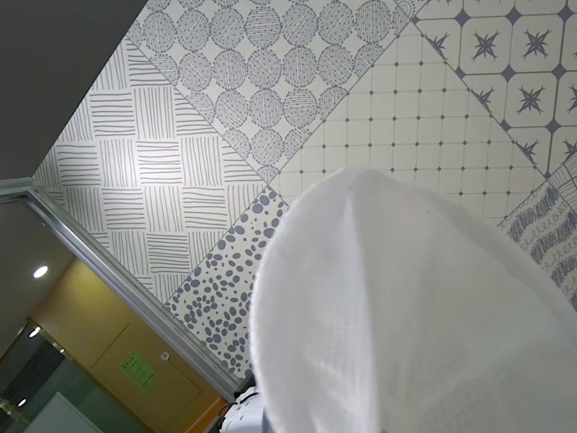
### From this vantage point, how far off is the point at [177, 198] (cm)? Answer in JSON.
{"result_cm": 77.0}

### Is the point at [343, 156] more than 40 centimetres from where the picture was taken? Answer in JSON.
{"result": true}

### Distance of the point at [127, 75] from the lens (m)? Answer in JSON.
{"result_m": 0.753}

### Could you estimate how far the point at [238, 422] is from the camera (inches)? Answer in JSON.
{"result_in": 18.5}

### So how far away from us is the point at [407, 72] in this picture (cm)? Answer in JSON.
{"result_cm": 63.2}

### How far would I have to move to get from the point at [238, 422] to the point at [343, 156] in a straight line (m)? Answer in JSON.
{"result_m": 0.420}

